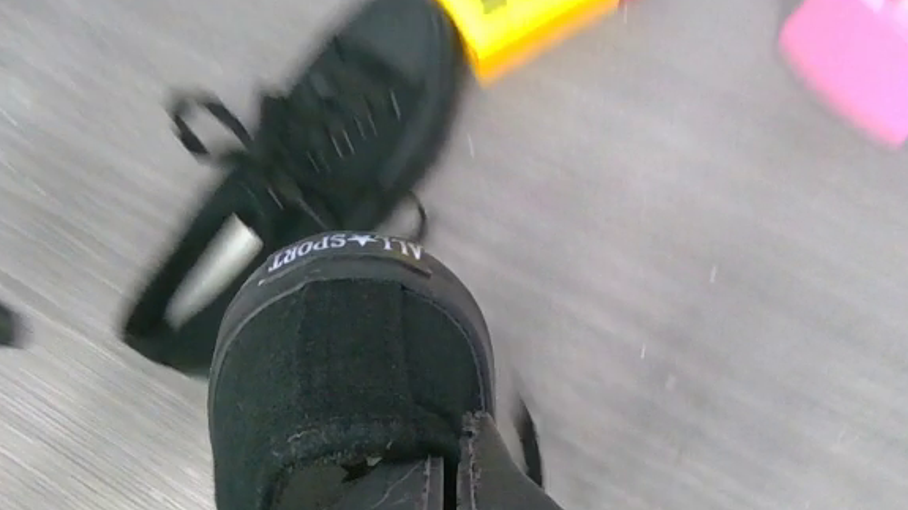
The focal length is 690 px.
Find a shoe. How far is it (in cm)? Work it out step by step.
Pixel: (338, 152)
Opposite edges: (163, 260), (448, 18)
Span in pixels = √((448 − 163)² + (260 − 18)²) = 374 px
Physical span ≈ 20.1 cm
Depth = focal length × physical span ÷ span in pixels = 690 × 20.1 ÷ 374 = 37.1 cm
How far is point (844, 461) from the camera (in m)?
0.348
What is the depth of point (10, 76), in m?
0.438
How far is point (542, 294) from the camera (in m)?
0.378
